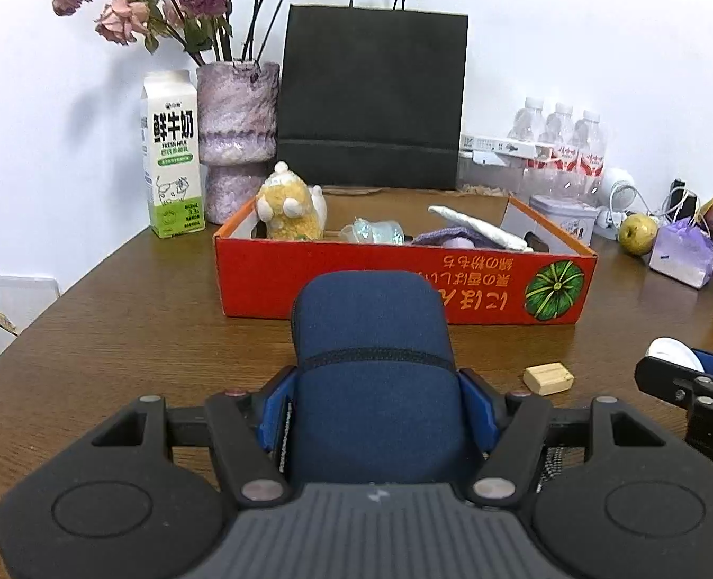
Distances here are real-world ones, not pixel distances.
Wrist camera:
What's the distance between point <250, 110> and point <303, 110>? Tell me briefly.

The Euclidean distance from point <250, 110> to point <303, 110> measures 7.2 cm.

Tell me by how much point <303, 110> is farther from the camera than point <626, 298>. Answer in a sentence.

In this image, point <303, 110> is behind point <626, 298> by roughly 10.7 cm.

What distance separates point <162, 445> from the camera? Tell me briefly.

The scene depth at point <162, 445> is 7.5 cm.

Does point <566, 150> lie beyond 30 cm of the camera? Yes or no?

Yes

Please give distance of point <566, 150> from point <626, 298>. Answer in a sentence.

Taking depth into account, point <566, 150> and point <626, 298> are 31.2 cm apart.

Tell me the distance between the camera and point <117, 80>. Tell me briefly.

Looking through the camera, point <117, 80> is about 54.4 cm away.

